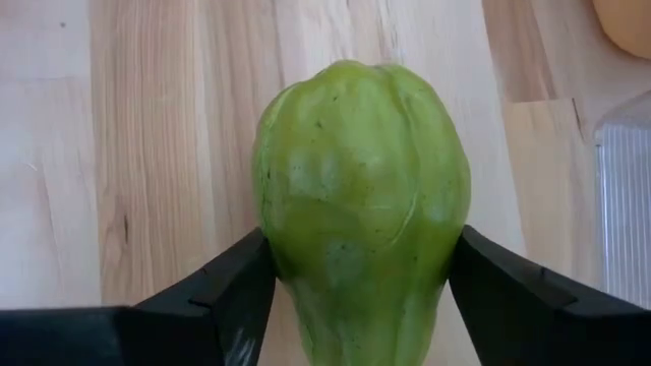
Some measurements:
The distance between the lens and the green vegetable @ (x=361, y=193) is 3 inches.
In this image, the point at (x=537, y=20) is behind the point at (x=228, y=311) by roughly 4 inches.
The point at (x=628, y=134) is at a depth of 6 inches.
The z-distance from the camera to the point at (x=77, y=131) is 5 inches.
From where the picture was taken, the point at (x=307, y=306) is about 4 inches away.
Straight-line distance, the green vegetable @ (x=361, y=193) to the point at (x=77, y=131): 5 inches.
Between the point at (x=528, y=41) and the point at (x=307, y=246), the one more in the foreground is the point at (x=307, y=246).
